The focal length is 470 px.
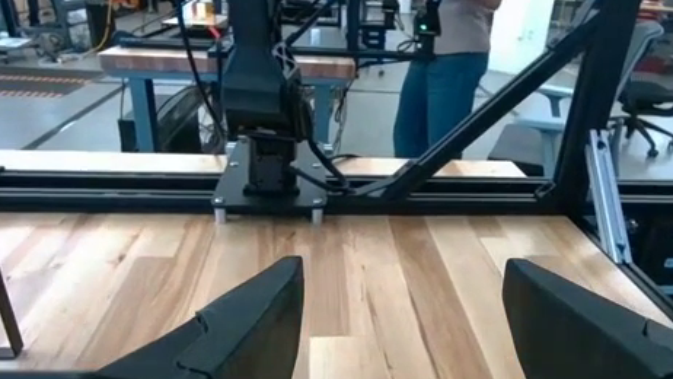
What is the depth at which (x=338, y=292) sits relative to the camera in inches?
16.40

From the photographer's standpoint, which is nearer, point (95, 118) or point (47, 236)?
point (47, 236)

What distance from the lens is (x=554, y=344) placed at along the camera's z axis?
0.081 metres

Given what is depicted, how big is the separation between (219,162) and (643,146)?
11.408ft

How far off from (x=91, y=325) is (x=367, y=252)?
247 mm

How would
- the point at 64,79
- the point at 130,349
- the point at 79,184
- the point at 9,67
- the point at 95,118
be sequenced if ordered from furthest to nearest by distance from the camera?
the point at 9,67 > the point at 64,79 > the point at 95,118 > the point at 79,184 > the point at 130,349

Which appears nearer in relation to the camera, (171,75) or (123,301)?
(123,301)

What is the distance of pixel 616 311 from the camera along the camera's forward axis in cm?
7.5

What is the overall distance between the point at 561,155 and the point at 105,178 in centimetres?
53.9

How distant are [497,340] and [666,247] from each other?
36.3 centimetres

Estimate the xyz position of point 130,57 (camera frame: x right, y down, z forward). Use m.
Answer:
(-0.599, -0.384, 1.426)

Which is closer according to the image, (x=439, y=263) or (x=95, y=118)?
(x=439, y=263)

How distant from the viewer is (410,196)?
21.76 inches

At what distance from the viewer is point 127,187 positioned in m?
0.574

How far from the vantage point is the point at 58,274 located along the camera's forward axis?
1.413ft

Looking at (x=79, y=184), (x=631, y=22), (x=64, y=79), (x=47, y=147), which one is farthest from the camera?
(x=64, y=79)

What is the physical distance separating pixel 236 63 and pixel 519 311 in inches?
16.78

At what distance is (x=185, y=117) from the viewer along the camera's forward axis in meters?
1.941

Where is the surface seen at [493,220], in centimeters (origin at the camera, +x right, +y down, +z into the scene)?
(18.6, 3.7, 54.6)

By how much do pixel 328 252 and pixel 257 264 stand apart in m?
0.071

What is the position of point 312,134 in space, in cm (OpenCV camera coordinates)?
(-2.5, -6.0, 52.5)

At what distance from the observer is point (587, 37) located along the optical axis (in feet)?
1.541

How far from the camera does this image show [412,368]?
1.105 feet
